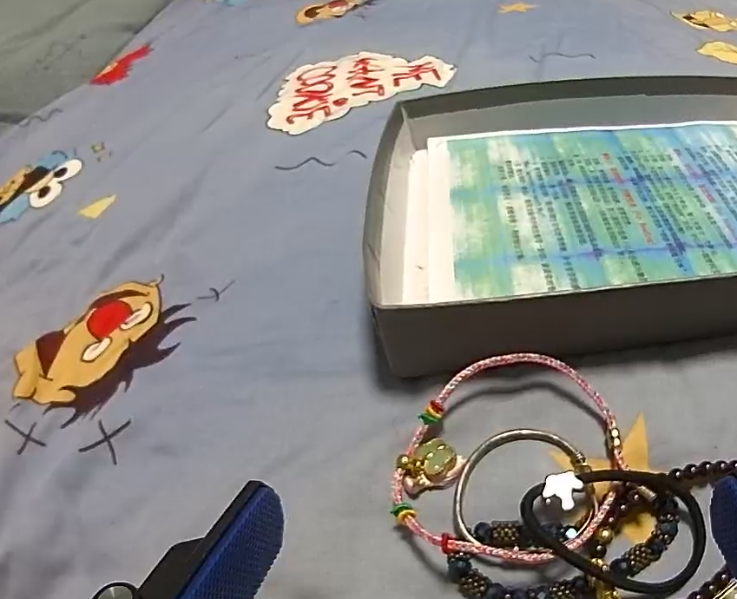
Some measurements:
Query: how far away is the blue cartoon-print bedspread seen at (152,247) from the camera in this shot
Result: The range from the camera to the blue cartoon-print bedspread seen at (152,247) is 0.311 m.
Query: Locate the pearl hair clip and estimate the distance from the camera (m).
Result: I can't see the pearl hair clip here.
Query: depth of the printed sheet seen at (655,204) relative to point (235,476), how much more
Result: Subtracting the depth of point (235,476) from that of the printed sheet seen at (655,204) gives 0.063 m.
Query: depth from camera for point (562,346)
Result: The depth of point (562,346) is 0.180 m.
